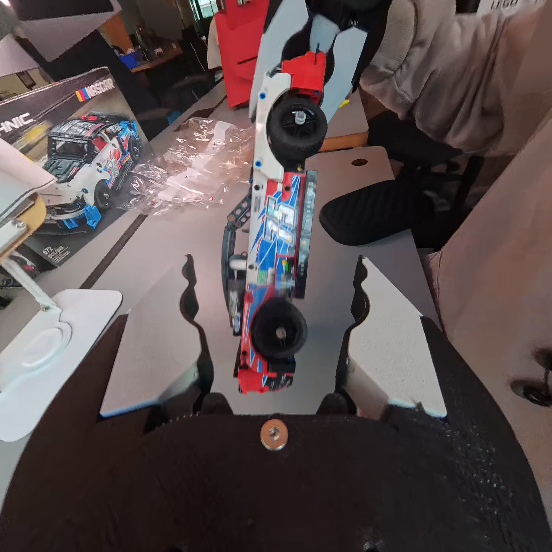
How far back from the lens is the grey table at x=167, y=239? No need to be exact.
20 inches
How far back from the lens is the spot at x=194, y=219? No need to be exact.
21 inches
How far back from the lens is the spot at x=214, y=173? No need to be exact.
23 inches
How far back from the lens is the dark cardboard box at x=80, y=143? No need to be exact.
20 inches
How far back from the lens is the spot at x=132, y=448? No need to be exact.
2 inches
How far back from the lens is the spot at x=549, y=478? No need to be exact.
6 inches
